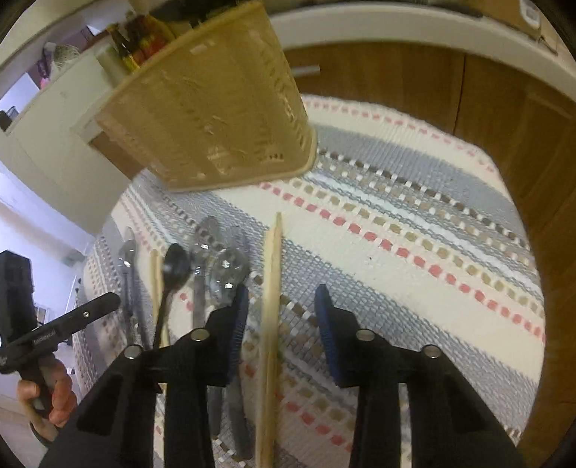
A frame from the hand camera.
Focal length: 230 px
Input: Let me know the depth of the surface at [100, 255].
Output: ~0.273 m
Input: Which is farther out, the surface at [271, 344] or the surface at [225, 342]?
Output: The surface at [271, 344]
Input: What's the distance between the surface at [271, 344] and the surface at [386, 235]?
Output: ~0.107 m
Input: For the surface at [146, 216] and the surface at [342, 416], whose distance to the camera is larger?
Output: The surface at [146, 216]
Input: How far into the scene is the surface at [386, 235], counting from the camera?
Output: ~0.149 m
